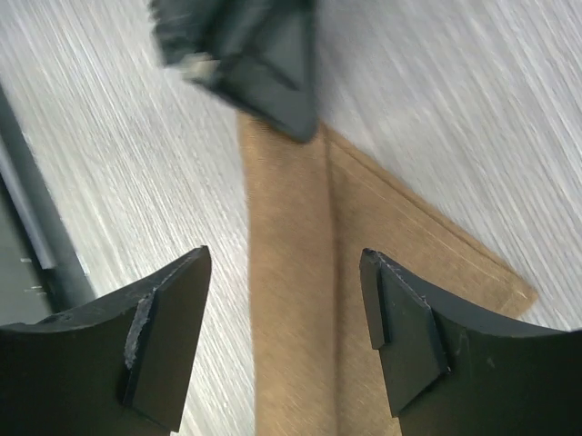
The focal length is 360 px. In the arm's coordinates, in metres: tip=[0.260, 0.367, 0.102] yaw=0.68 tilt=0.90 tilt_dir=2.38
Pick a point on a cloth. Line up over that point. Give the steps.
Cloth: pixel (324, 204)
Where the gripper would land: (303, 250)
Offset right in the image ≈ 0.011 m
Offset up in the image ≈ 0.027 m
Image right, in the arm's axes = (cos(yaw), sin(yaw)) = (cos(0.68), sin(0.68)) = (0.778, 0.629)
Image up, in the arm's axes = (-sin(yaw), cos(yaw)) = (-0.629, 0.778)
Move = offset right * image right + offset up * image up = 0.011 * (0.778, 0.629) + 0.027 * (-0.629, 0.778) = (-0.008, 0.028) m
New position = tip + move = (0.260, 0.367) + (-0.008, 0.028) = (0.252, 0.395) m
Distance to move = sqrt((-0.008)^2 + 0.028^2) = 0.029 m
Lined up before the move (within 0.02 m)? 0.029 >= 0.02, so no
